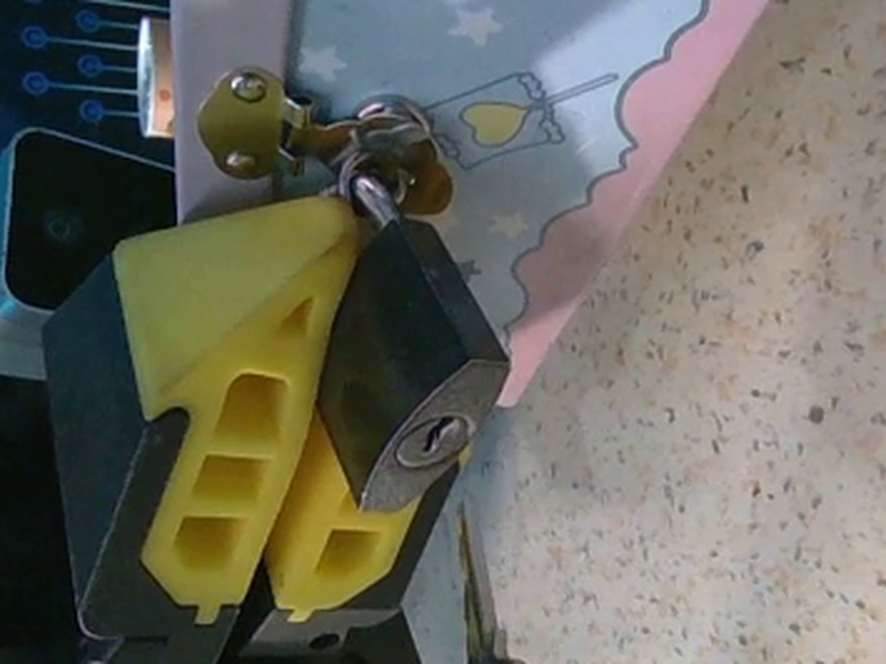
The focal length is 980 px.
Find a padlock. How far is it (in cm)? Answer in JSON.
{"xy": [418, 360], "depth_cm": 12.8}
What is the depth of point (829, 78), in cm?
17.6
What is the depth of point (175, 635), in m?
0.153
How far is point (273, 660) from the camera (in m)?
0.178
